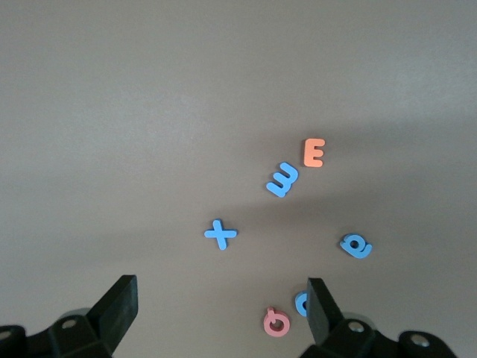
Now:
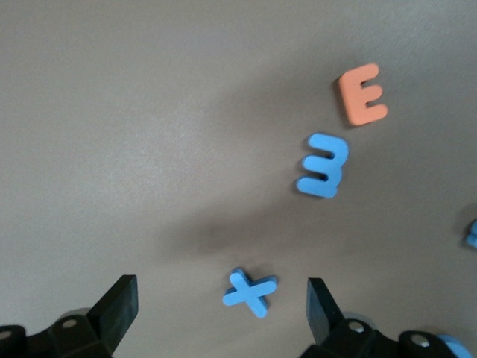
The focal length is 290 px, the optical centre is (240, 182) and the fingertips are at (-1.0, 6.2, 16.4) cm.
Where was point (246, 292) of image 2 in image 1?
[218, 233]
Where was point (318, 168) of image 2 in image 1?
[280, 180]
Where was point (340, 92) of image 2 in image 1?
[303, 147]
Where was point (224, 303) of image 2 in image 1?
[205, 235]
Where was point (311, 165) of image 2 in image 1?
[277, 177]
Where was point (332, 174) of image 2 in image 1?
[285, 185]
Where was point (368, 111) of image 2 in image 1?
[313, 161]
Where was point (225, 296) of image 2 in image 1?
[206, 231]
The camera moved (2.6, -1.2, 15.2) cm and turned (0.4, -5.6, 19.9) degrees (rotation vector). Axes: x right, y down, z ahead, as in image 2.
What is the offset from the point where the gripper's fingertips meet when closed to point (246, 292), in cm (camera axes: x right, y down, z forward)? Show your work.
In image 1: (218, 233)
Lens distortion: small
Without the rotation = (218, 233) rotated by (-0.4, 5.6, -19.9) degrees = (265, 235)
Shift in y = 235 - 292 = -57 px
Pixels from centre = 235 - 182 = 53 px
Depth = (focal length * move down - pixels from centre * move ahead) / shift = (290 * (-1.2) - 53 * 15.2) / (-57) = (-348 - 805.6) / (-57) = -1153.6 / (-57) = 20.2 cm
Right of the camera = (x - centre x) * depth / focal length = (246 - 240) * 20.2 / 290 = 0.4 cm
Down from the camera = (y - centre y) * depth / focal length = (292 - 182) * 20.2 / 290 = 7.7 cm
Offset = (right, down, depth) - fingertips = (0.4, 7.7, 20.2) - (-1.0, 6.2, 16.4) = (1.4, 1.5, 3.8) cm
Would closing now pinch that exact spot? no
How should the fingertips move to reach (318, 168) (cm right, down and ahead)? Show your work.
In image 1: (280, 180)
Lens distortion: small, but there's too little parallax to triangulate reliably
Depth by eye: about 17.7 cm
Right of the camera = (x - centre x) * depth / focal length = (318 - 240) * 17.7 / 290 = 4.8 cm
Down from the camera = (y - centre y) * depth / focal length = (168 - 182) * 17.7 / 290 = -0.9 cm
Offset = (right, down, depth) - fingertips = (4.8, -0.9, 17.7) - (-1.0, 6.2, 16.4) = (5.8, -7.1, 1.3) cm
Would closing now pinch that exact spot? no
